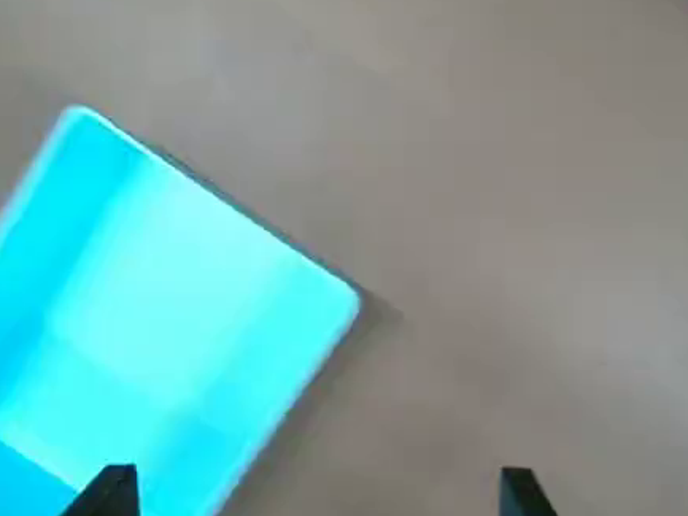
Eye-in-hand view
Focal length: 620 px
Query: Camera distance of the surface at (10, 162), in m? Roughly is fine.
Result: 0.54 m
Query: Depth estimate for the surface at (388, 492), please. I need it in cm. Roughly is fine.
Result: 54 cm
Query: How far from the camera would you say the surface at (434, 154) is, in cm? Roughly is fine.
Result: 52 cm
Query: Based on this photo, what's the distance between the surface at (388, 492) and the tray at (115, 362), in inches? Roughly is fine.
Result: 11 in
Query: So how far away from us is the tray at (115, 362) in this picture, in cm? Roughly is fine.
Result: 55 cm
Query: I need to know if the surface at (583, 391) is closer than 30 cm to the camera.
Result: no
